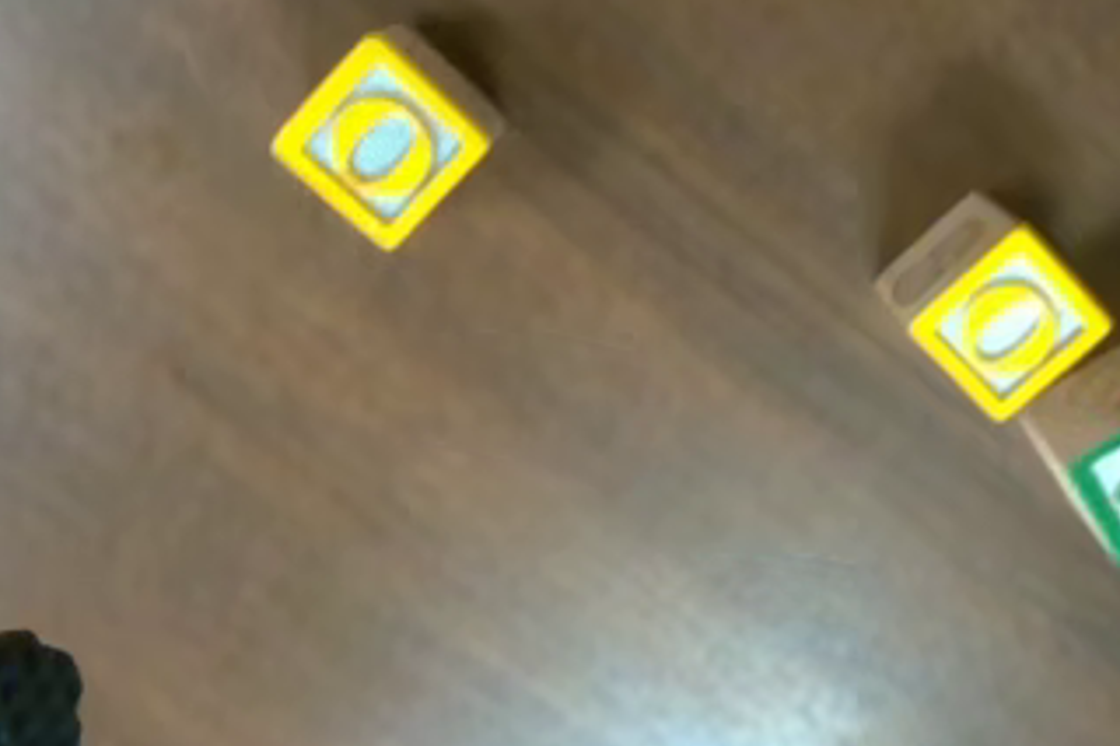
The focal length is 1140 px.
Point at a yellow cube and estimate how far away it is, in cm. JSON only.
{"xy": [1002, 316], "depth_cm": 22.5}
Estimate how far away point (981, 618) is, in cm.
28.1
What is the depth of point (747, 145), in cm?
24.5
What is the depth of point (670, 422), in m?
0.265
